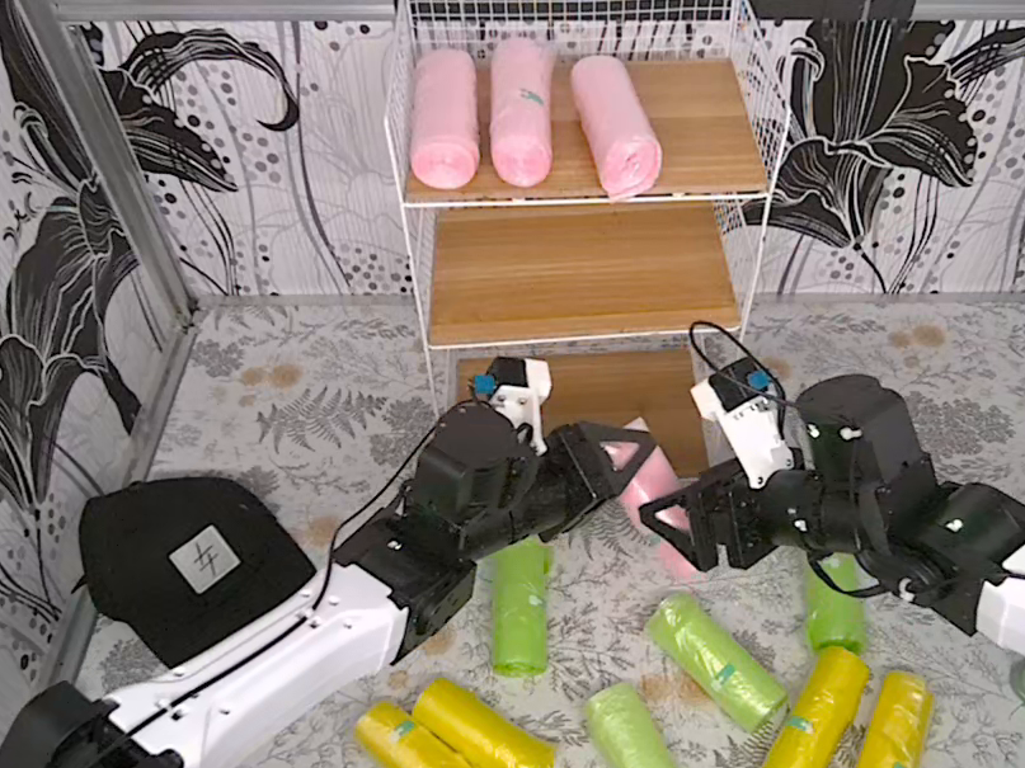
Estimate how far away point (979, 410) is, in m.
1.127
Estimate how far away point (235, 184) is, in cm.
113.0
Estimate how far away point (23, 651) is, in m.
0.946
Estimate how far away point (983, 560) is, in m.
0.545
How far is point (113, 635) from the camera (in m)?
0.942
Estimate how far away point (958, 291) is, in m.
1.271
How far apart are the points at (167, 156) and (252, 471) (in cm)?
38.5
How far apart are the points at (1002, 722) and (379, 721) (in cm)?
58.1
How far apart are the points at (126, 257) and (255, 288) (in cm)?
16.6
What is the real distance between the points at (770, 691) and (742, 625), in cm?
8.5
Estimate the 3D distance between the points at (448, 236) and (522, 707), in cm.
47.4
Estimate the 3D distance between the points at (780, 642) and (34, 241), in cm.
86.2
